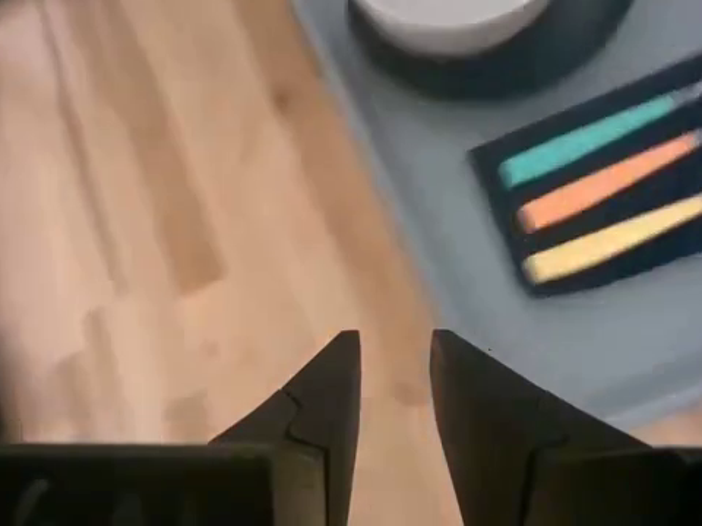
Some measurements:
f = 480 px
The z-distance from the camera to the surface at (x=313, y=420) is 65 millimetres.
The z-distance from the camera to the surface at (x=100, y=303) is 404 millimetres.
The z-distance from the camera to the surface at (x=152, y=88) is 431 millimetres.
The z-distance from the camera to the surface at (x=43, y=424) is 397 millimetres.
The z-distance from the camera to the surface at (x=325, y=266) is 358 millimetres.
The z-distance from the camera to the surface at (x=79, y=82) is 456 millimetres.
